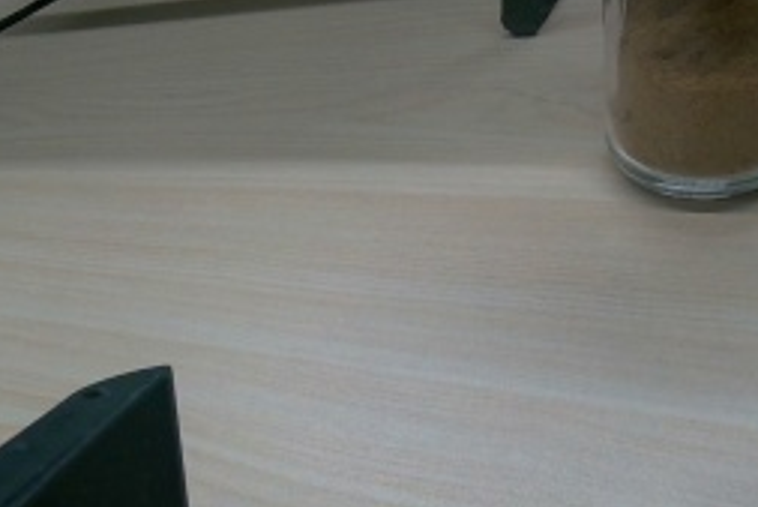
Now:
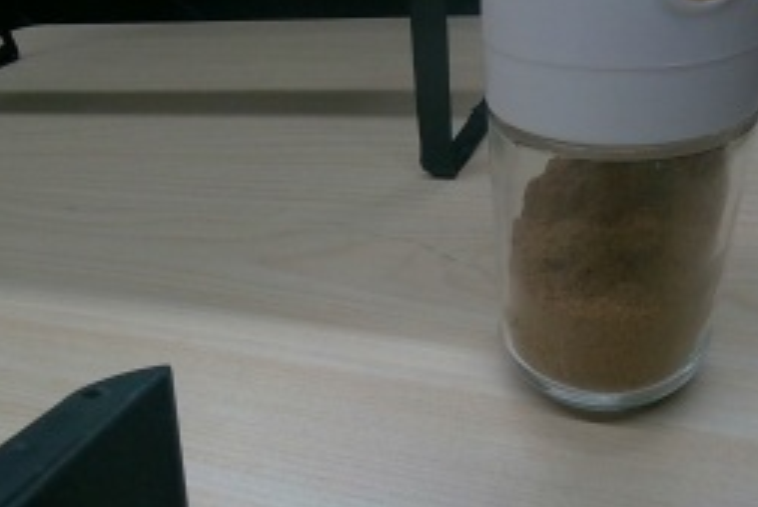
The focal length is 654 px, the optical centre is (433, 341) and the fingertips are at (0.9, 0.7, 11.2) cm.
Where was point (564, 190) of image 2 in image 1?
out of view
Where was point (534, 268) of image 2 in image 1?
[646, 59]
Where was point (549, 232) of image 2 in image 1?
[658, 26]
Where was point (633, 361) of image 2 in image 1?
[746, 135]
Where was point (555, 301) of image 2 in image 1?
[670, 81]
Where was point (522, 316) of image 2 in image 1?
[635, 106]
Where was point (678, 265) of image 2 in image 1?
out of view
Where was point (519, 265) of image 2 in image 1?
[630, 59]
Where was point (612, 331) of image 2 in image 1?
[727, 103]
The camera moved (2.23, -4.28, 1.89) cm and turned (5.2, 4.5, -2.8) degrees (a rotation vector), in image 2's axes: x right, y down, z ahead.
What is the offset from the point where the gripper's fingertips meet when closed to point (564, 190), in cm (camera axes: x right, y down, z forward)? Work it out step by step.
In image 1: out of view, so can't triangulate
Estimated depth ≈ 16.9 cm
Right of the camera = (x - centre x) · depth / focal length = (564 - 433) · 16.9 / 654 = 3.4 cm
Down from the camera = (y - centre y) · depth / focal length = (190 - 341) · 16.9 / 654 = -3.9 cm
Offset = (right, down, depth) - fingertips = (3.4, -3.9, 16.9) - (0.9, 0.7, 11.2) = (2.5, -4.6, 5.7) cm
Between the fingers? no
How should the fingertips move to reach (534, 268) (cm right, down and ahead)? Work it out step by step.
In image 1: (646, 59)
Lens distortion: small
Without the rotation = (646, 59) rotated by (-5.2, -4.5, 2.8) degrees = (596, 141)
Parallax in y = 141 - 268 = -127 px
Pixels from centre = 141 - 341 = -200 px
Depth = (focal length · move down - pixels from centre · move ahead) / parallax = (654 · (-4.28) - (-200) · 1.89) / (-127) = (-2799.12 - (-378)) / (-127) = -2421.12 / (-127) = 19.1 cm
Right of the camera = (x - centre x) · depth / focal length = (534 - 433) · 19.1 / 654 = 2.9 cm
Down from the camera = (y - centre y) · depth / focal length = (268 - 341) · 19.1 / 654 = -2.1 cm
Offset = (right, down, depth) - fingertips = (2.9, -2.1, 19.1) - (0.9, 0.7, 11.2) = (2.0, -2.8, 7.9) cm
Between the fingers? no
